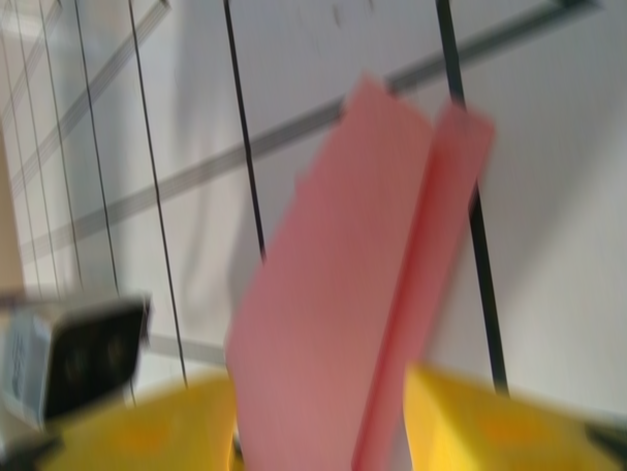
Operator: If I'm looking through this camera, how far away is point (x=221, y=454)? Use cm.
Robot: Around 8.1 cm.
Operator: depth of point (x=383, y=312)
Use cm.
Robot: Around 12.0 cm.
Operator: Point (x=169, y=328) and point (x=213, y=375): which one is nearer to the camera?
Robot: Point (x=213, y=375).
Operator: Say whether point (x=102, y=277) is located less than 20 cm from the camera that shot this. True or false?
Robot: False.
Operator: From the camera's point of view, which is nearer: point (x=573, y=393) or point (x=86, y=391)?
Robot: Point (x=573, y=393).
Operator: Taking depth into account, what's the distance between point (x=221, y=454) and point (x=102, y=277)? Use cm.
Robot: Around 31.5 cm.
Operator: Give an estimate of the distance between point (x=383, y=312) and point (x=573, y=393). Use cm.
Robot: Around 5.1 cm.
